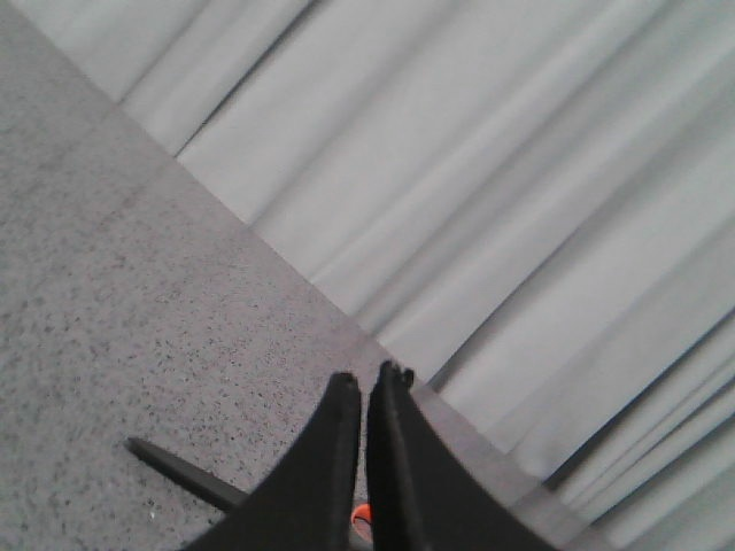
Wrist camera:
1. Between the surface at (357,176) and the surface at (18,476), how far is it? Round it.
46 cm
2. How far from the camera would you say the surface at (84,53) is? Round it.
54 cm
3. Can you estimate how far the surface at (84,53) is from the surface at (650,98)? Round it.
57 cm
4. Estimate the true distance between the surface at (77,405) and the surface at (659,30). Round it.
64 cm
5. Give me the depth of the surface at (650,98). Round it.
61 cm
